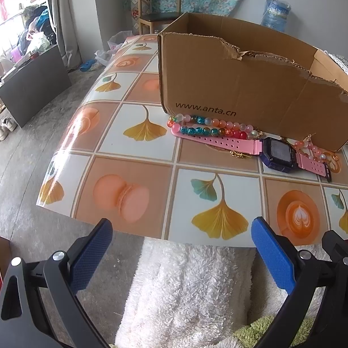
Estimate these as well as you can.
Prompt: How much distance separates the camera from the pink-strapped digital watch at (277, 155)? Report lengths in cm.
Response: Roughly 17.7 cm.

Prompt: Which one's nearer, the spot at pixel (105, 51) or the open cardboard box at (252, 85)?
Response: The open cardboard box at (252, 85).

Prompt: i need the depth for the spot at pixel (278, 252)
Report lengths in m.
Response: Roughly 0.070 m.

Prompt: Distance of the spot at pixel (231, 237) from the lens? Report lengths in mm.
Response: Roughly 149 mm.

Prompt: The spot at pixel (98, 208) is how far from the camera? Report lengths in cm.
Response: Roughly 16.3 cm.

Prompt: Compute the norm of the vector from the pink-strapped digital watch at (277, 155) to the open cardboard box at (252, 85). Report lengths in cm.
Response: Roughly 8.6 cm.

